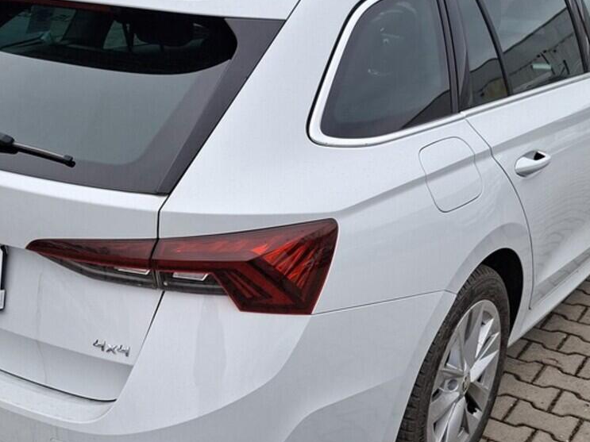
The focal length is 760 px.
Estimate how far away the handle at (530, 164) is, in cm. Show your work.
Endpoints: (514, 171), (551, 157)
True size ≈ 10.4 cm
Apparent size = sqrt((551 - 514)^2 + (171 - 157)^2) = 40 px
Depth = focal length * true size / apparent size = 760 * 10.4 / 40 = 197.6 cm
